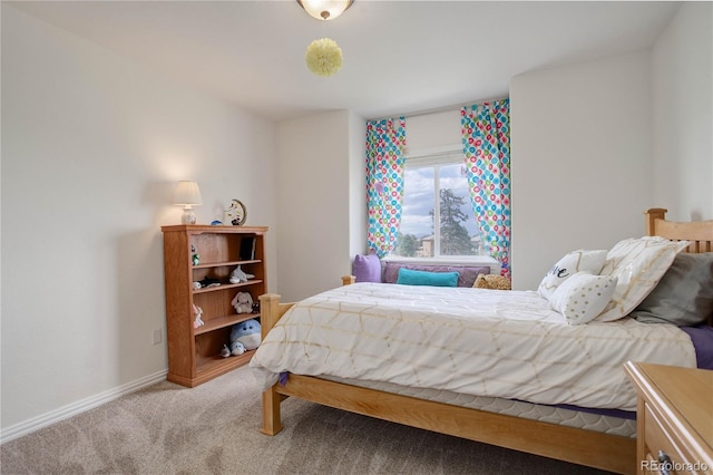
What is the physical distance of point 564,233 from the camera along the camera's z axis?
2.78 metres

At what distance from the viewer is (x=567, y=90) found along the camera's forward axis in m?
2.75

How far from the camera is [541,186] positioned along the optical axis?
285cm

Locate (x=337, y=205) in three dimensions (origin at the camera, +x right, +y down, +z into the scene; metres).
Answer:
(-0.23, -0.37, 3.75)

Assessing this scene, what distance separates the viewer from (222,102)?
11.0 ft

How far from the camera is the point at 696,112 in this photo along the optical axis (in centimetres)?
191

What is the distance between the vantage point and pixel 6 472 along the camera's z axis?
63.4 inches

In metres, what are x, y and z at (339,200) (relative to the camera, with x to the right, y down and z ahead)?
(-0.20, -0.43, 3.74)

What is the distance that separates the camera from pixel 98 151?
2354 mm

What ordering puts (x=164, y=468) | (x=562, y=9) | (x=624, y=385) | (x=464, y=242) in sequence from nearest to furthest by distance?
(x=624, y=385) → (x=164, y=468) → (x=562, y=9) → (x=464, y=242)

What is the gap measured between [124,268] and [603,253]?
3292 mm

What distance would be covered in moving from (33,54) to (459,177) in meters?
3.67

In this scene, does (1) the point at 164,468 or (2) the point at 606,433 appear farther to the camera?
(1) the point at 164,468

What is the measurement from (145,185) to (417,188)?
111 inches

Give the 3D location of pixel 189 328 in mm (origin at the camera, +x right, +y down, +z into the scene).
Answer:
(-1346, 734, 2596)

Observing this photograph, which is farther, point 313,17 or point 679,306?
point 313,17

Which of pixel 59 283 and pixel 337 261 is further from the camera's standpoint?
pixel 337 261

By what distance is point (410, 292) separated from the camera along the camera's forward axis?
92.7 inches

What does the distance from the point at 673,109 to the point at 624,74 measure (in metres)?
0.59

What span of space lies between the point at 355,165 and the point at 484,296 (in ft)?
7.28

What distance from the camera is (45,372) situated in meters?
2.04

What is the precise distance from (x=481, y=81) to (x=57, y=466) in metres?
4.02

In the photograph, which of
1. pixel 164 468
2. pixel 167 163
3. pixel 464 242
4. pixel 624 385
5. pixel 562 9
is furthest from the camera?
pixel 464 242
